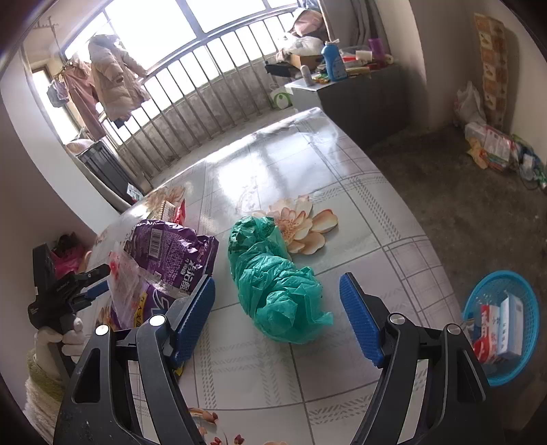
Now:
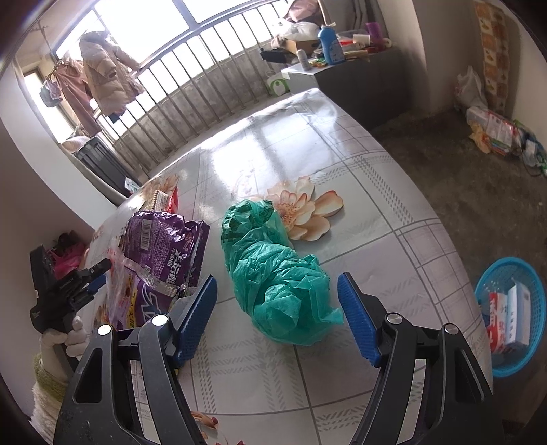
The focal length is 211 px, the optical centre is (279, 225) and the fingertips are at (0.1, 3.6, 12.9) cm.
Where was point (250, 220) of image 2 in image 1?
[254, 235]
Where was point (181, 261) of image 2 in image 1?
[194, 270]
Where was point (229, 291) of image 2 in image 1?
[234, 297]
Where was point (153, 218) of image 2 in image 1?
[164, 228]
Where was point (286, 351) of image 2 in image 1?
[283, 351]
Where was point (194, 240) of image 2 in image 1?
[207, 252]
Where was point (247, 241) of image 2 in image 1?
[251, 253]
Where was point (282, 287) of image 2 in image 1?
[281, 292]
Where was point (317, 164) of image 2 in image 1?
[315, 183]
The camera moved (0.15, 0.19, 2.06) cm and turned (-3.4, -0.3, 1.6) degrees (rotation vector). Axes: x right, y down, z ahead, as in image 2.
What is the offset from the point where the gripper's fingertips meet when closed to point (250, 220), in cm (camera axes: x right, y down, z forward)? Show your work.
In image 1: (254, 235)
Lens distortion: small
Without the rotation = (254, 235) rotated by (3.4, 0.3, -1.6) degrees = (255, 223)
Shift in x = 255 - 250 = 5 px, too small to triangulate
Estimated depth ≈ 14.5 cm
Right of the camera = (x - centre x) × depth / focal length = (250 - 279) × 14.5 / 211 = -2.0 cm
Down from the camera = (y - centre y) × depth / focal length = (220 - 225) × 14.5 / 211 = -0.3 cm
Offset = (right, down, depth) - fingertips = (-2.0, -0.3, 14.5) - (0.1, 3.6, 12.9) = (-2.1, -3.9, 1.6) cm
Between the fingers? no
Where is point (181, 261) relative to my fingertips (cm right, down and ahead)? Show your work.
In image 1: (194, 270)
Lens distortion: too large to triangulate
Estimated depth ≈ 17.4 cm
Right of the camera ≈ -9.0 cm
Down from the camera ≈ 3.3 cm
Offset = (right, down, depth) - fingertips = (-9.0, 3.3, 17.4) - (0.1, 3.6, 12.9) = (-9.1, -0.3, 4.5) cm
Between the fingers? no
